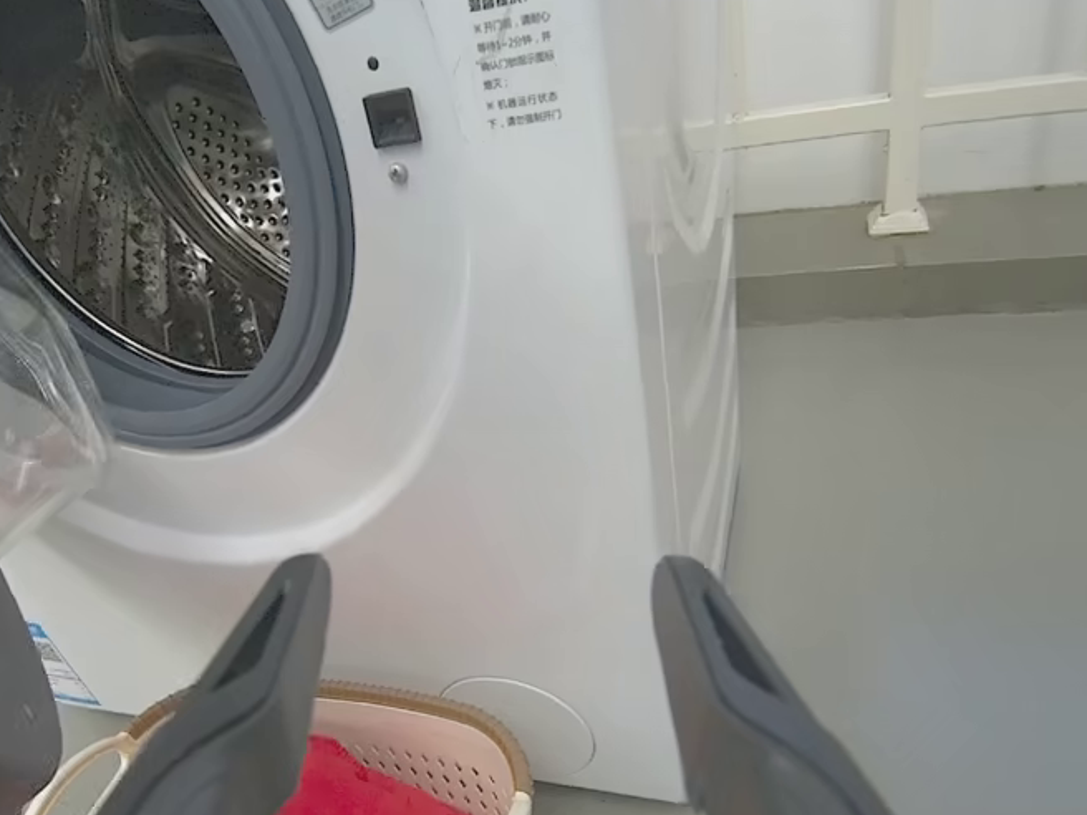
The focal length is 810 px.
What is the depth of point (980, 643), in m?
0.580
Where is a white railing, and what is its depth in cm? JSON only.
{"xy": [918, 106], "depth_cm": 91.6}
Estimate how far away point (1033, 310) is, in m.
0.929
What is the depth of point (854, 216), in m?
1.074
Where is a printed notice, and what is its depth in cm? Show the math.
Location: (512, 24)
Opposite edges: (476, 63), (557, 53)
Apparent size = sqrt((557 - 476)^2 + (63 - 53)^2) = 82 px
Actual size: about 2.9 cm
Distance = focal length * actual size / apparent size = 810 * 2.9 / 82 = 28.6 cm
